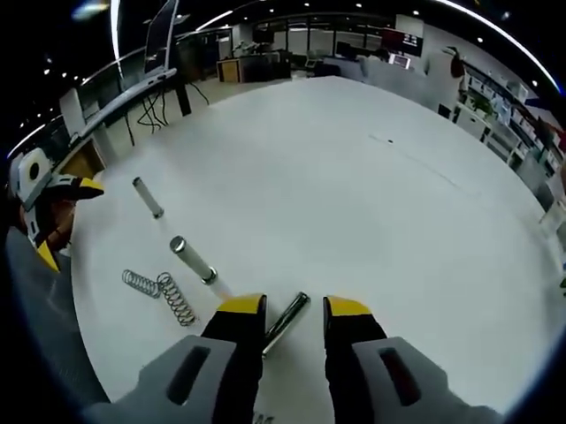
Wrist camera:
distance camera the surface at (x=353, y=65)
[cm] Looks like 298.6 cm.
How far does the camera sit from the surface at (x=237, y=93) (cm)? Approximately 308.3 cm.
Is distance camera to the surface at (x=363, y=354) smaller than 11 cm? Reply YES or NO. YES
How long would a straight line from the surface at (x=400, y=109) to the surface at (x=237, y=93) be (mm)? approx 3664 mm
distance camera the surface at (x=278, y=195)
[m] The depth is 0.210 m.
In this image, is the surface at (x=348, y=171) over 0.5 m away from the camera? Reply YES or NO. NO
